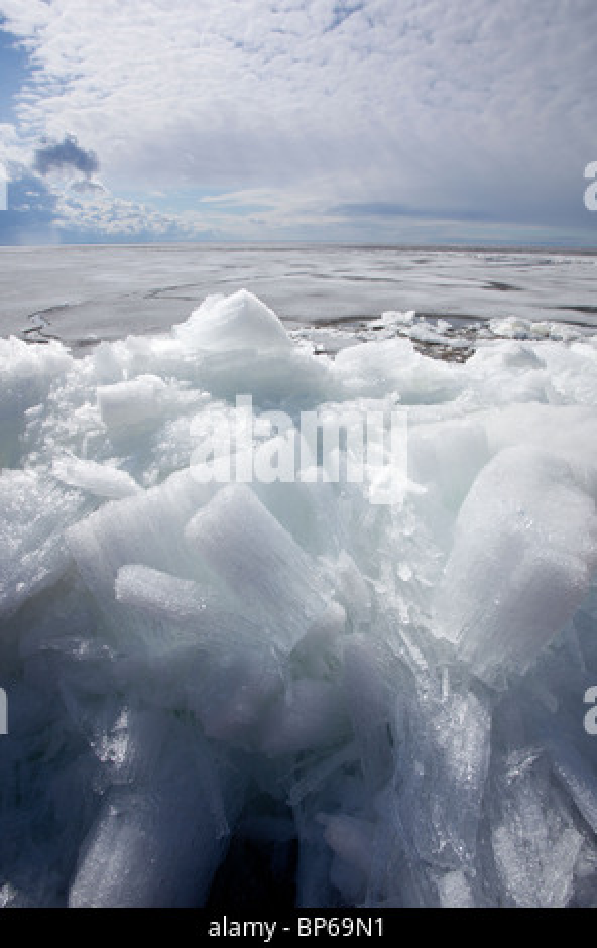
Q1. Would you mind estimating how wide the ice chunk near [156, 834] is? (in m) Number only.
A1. 0.195

